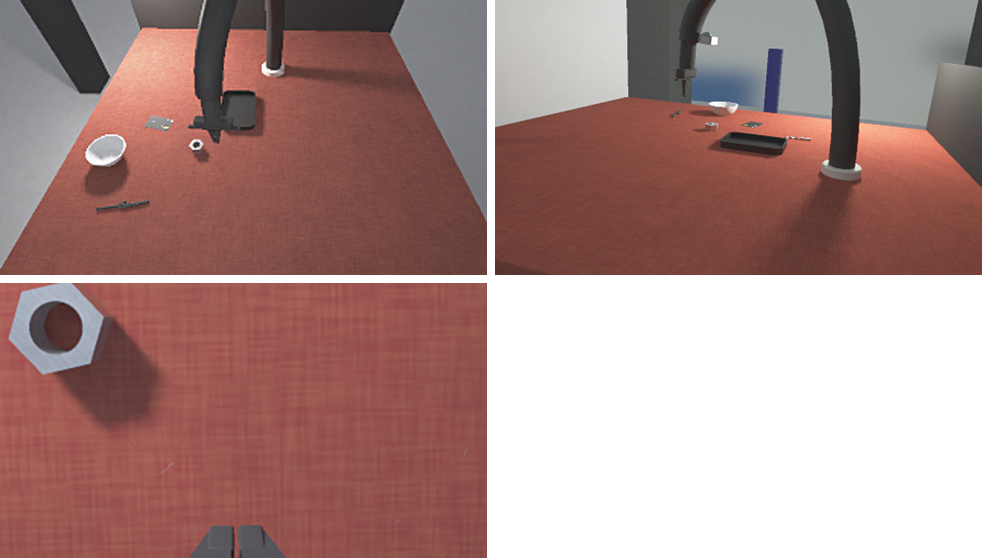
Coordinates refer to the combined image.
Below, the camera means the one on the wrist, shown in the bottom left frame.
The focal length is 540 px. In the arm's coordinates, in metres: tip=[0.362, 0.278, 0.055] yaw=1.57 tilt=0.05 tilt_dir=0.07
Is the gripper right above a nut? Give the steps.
Nut: at (37, 337)
Where the gripper would land: (233, 441)
Offset right in the image ~ -0.090 m
Offset up in the image ~ 0.056 m
Image right, in the arm's axes = (cos(yaw), sin(yaw)) = (cos(1.57), sin(1.57)) = (0.001, 1.000)
Image up, in the arm's axes = (-sin(yaw), cos(yaw)) = (-1.000, 0.001)
Move = offset right * image right + offset up * image up = -0.090 * (0.001, 1.000) + 0.056 * (-1.000, 0.001) = (-0.056, -0.090) m
Target = tip + move = (0.362, 0.278) + (-0.056, -0.090) = (0.306, 0.188) m
Length of the move = sqrt((-0.056)**2 + (-0.090)**2) = 0.106 m
Lined up (within 0.02 m)? 0.106 >= 0.02, so no
